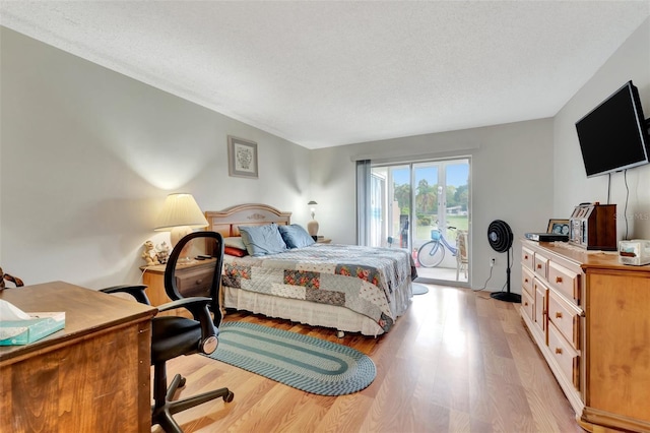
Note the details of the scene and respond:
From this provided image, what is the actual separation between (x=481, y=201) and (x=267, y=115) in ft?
10.8

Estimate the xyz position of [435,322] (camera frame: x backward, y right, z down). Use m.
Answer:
(-2.87, 1.15, 1.11)

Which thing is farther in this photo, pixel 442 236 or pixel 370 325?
pixel 442 236

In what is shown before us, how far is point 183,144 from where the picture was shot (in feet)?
10.0

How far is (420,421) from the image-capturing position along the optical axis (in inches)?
60.1

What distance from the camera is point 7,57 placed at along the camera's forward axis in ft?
6.21

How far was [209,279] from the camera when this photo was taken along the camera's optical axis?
5.31ft

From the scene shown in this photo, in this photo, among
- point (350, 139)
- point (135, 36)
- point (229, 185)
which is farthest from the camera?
point (350, 139)

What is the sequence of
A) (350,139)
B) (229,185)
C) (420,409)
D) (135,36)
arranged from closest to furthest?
(420,409) < (135,36) < (229,185) < (350,139)

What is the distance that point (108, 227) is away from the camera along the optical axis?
94.3 inches

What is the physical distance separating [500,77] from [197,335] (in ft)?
10.6

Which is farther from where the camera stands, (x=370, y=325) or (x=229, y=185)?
(x=229, y=185)

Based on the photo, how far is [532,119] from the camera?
12.3ft

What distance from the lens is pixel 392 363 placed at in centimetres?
212

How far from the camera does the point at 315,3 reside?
1.67 m

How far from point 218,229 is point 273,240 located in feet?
2.27

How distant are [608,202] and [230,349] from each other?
3.37 metres

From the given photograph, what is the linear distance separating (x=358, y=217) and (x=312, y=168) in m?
1.38

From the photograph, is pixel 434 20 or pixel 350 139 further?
pixel 350 139

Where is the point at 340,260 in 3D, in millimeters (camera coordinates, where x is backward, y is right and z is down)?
(-2865, 164, 461)

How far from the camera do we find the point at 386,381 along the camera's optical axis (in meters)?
1.89

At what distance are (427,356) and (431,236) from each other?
3338mm

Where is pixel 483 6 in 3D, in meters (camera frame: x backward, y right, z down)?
(-1.70, 0.98, -1.30)
